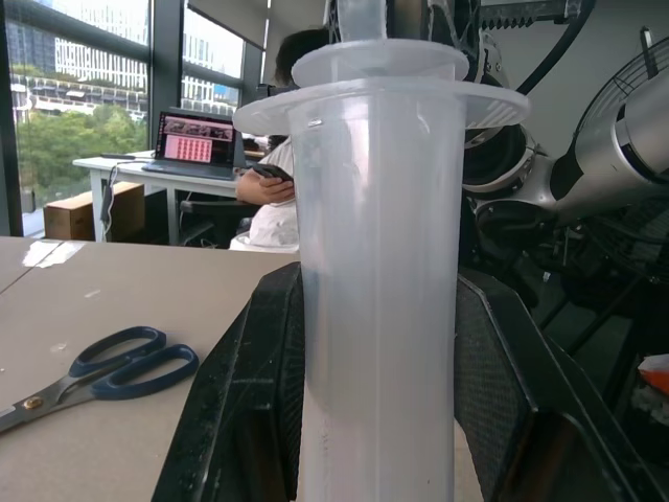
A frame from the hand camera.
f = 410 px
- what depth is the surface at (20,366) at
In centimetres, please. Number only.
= 28.3
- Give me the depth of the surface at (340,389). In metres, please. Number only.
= 0.085
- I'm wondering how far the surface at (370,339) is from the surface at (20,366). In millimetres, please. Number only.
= 311
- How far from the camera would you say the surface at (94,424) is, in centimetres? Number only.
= 24.5
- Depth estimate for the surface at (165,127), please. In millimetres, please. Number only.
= 1169
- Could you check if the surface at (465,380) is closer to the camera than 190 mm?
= Yes.
